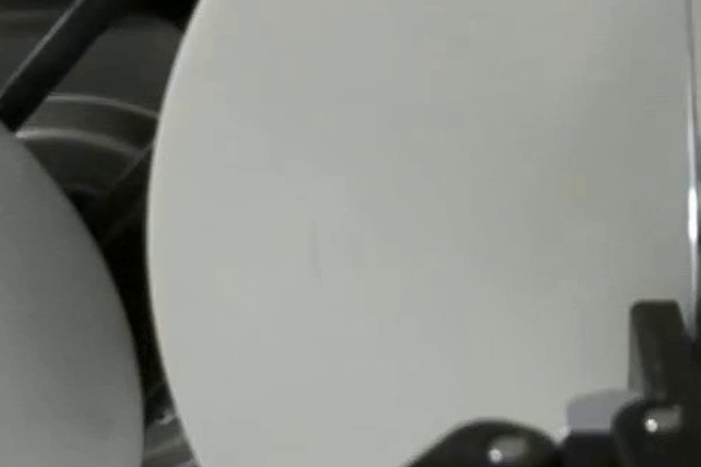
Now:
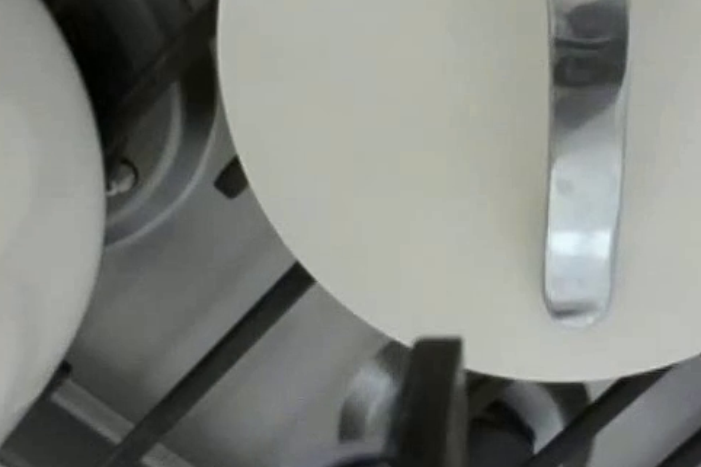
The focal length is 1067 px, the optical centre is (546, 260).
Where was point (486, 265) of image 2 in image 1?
out of view
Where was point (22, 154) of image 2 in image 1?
[33, 425]
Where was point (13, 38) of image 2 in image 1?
[41, 287]
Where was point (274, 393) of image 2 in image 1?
out of view
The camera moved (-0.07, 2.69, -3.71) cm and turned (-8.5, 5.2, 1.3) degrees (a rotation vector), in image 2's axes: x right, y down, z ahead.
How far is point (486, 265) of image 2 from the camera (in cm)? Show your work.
In image 1: out of view, so can't triangulate
Depth by eye ≈ 31.8 cm
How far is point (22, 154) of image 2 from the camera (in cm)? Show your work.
In image 1: (33, 425)
Lens distortion: small
Without the rotation = (33, 425) rotated by (8.5, -5.2, -1.3) degrees = (-82, 283)
Disparity in y = 283 - 154 = 129 px
Pixels from centre = 283 - 260 = 23 px
Depth = (focal length · move down - pixels from centre · move ahead) / disparity = (1067 · 2.69 - 23 · (-3.71)) / 129 = (2870.23 - (-85.33)) / 129 = 2955.56 / 129 = 22.9 cm
